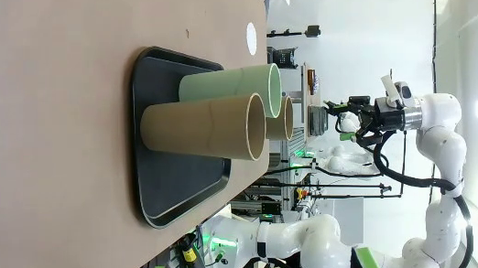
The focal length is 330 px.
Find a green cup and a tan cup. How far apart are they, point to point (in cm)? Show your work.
Green cup: pixel (260, 79), depth ≈ 47.6 cm
Tan cup: pixel (223, 128), depth ≈ 38.3 cm
Gap in the image plane ≈ 8.6 cm
Depth gap = 47.6 - 38.3 = 9.3 cm
Distance = √(gap in the image plane² + depth gap²) = √(8.6² + 9.3²) = 12.7 cm
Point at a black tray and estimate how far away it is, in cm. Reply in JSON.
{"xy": [171, 181], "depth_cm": 50.4}
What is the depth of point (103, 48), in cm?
34.6
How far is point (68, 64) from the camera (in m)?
0.293
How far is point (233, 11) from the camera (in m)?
0.778
